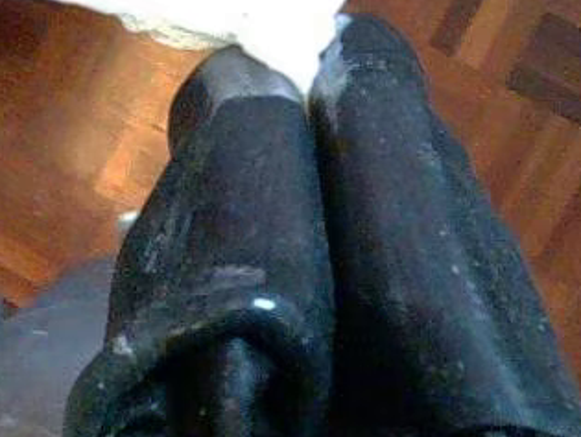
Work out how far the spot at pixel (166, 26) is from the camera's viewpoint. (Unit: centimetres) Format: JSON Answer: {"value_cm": 8.5}
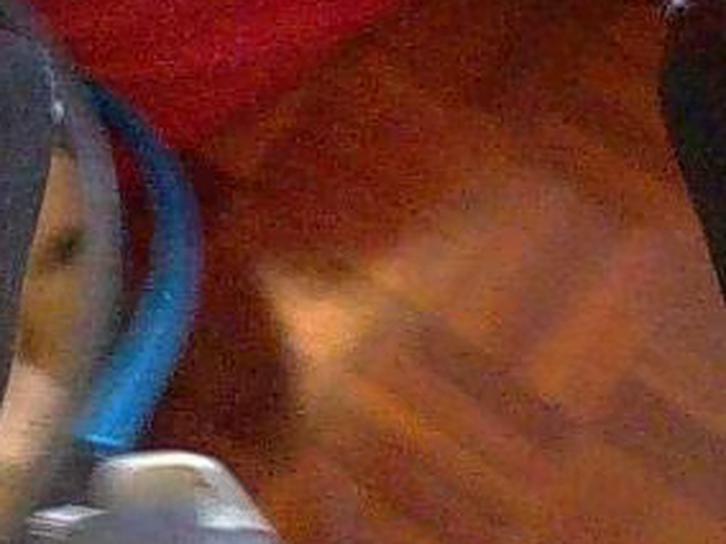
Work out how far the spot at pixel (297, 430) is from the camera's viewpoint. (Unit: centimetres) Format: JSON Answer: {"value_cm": 59.5}
